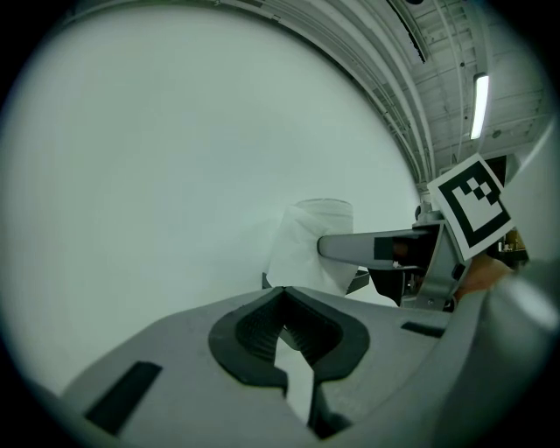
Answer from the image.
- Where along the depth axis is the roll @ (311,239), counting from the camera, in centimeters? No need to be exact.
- approx. 15 centimeters
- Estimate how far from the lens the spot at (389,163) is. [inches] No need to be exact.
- approx. 30 inches
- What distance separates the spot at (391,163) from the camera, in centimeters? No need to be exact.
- approx. 79 centimeters
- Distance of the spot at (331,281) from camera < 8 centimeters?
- no
